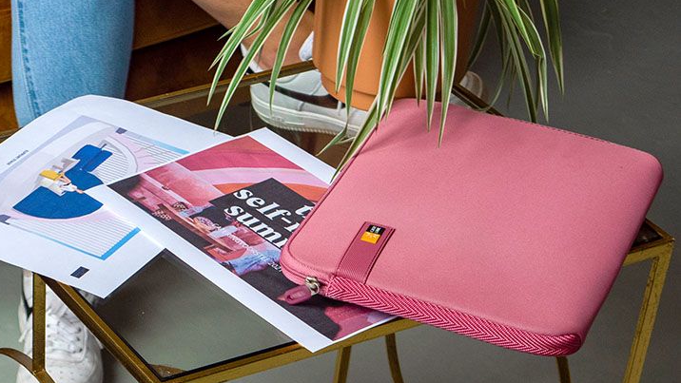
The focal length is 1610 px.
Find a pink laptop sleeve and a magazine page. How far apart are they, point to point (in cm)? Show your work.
Pink laptop sleeve: at (478, 228), depth ≈ 155.6 cm
Magazine page: at (59, 190), depth ≈ 166.5 cm
Gap in the image plane ≈ 42.1 cm
Depth gap = 166.5 - 155.6 = 10.9 cm
Total distance = √(gap in the image plane² + depth gap²) = √(42.1² + 10.9²) = 43.5 cm
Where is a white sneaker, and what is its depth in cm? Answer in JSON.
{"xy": [319, 104], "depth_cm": 186.2}
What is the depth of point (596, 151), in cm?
168.3
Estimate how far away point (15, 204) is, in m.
1.642
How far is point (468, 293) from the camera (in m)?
1.495
